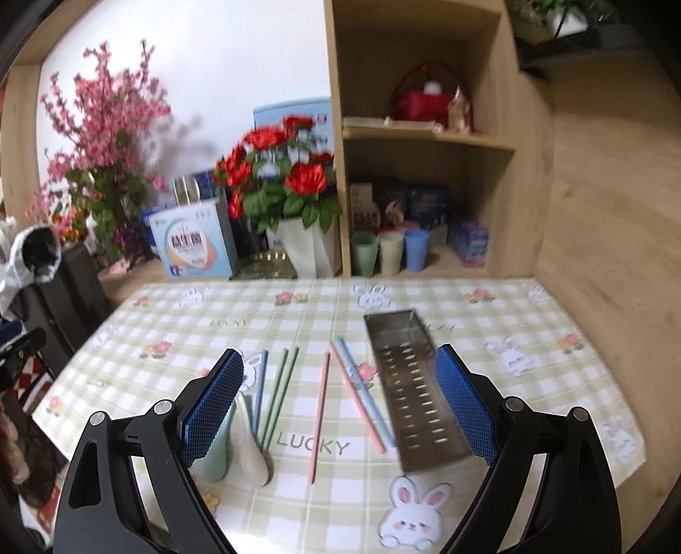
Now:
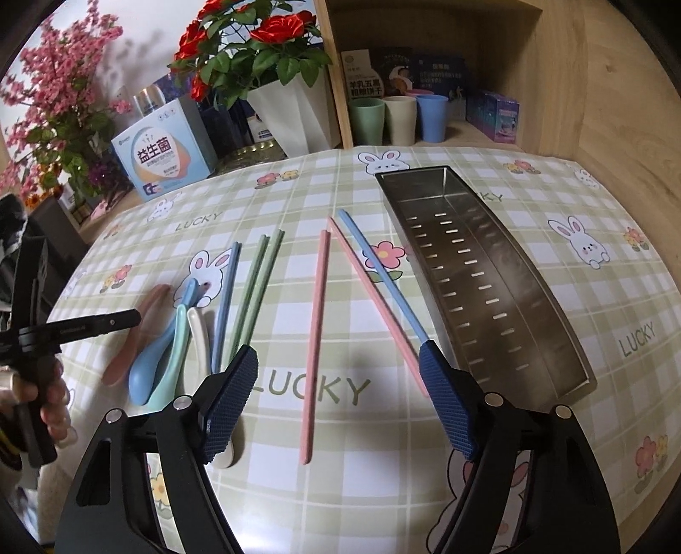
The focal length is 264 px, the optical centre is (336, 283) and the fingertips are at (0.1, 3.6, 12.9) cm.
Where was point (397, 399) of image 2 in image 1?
[363, 453]
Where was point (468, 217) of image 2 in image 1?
[422, 346]
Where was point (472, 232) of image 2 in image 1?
[423, 356]
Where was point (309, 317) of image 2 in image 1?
[316, 406]
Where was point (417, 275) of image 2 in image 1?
[382, 386]
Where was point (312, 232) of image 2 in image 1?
[318, 350]
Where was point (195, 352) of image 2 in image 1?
[240, 420]
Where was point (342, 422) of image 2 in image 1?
[332, 463]
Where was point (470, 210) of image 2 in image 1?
[424, 341]
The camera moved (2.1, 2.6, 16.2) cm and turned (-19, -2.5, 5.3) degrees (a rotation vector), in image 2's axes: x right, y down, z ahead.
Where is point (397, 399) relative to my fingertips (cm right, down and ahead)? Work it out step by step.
In image 1: (363, 453)
Lens distortion: too large to triangulate
Estimated depth: about 16.4 cm
Right of the camera: about 4.2 cm
Down from the camera: about 7.9 cm
Offset = (right, down, depth) - fingertips = (4.2, 7.9, 16.4) - (0.1, 3.6, 12.9) = (4.1, 4.3, 3.5) cm
Would closing now pinch that exact spot? no
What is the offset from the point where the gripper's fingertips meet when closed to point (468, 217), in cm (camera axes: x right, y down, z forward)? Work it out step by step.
In image 1: (422, 346)
Lens distortion: too large to triangulate
Estimated depth: about 24.8 cm
Right of the camera: about 14.0 cm
Down from the camera: about -6.9 cm
Offset = (right, down, depth) - fingertips = (14.0, -6.9, 24.8) - (0.1, 3.6, 12.9) = (13.9, -10.5, 11.9) cm
Would closing now pinch that exact spot? no
